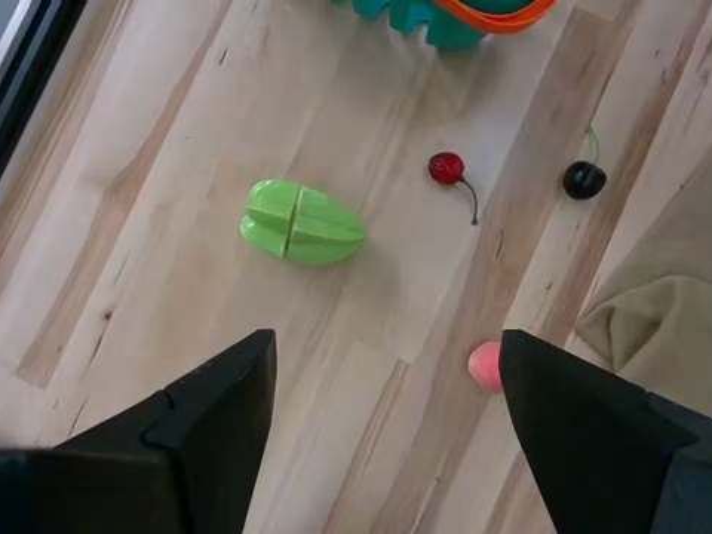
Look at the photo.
Please report the distance between the lens and point (45, 432).
1: 0.17m 2: 0.09m 3: 0.05m 4: 0.32m
4
Could you estimate how far point (600, 140) is from the camera?
1: 0.08m 2: 0.04m 3: 0.33m 4: 0.17m
3
Tell me the distance between point (193, 341) and point (45, 432).
1: 0.23m 2: 0.45m 3: 0.06m 4: 0.12m
4
What is the depth value of point (144, 294)?
1: 0.53m 2: 0.33m
2
Give me the direct distance from point (120, 260) to point (144, 294).
1: 0.03m 2: 0.01m
1
In this picture, how far from the camera is point (487, 325)?
1: 0.17m 2: 0.09m 3: 0.33m 4: 0.61m
3
Please tell me the depth of point (212, 171) as seen from the camera.
1: 0.21m 2: 0.33m 3: 0.14m
2
